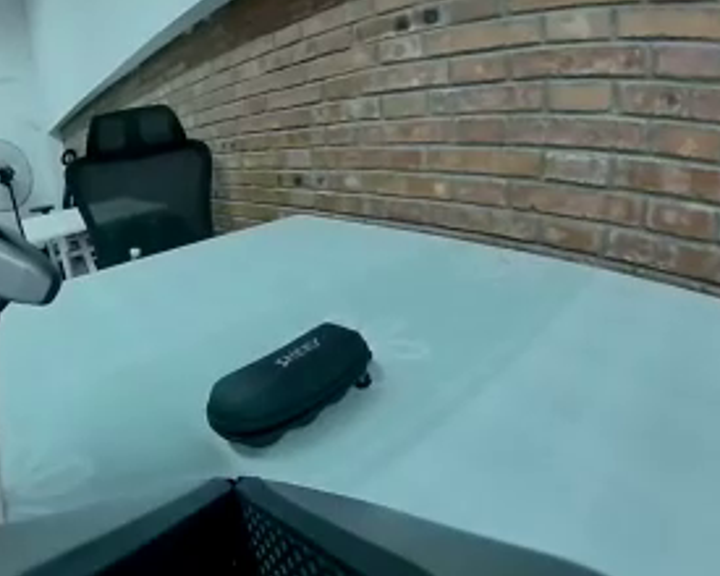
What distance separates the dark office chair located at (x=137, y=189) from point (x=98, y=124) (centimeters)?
26.8
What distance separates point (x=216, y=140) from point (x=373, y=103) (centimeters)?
77.5
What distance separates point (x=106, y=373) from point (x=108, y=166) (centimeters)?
102.8
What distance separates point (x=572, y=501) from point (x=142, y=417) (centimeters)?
36.0
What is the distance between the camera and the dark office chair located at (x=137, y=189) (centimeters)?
116.4
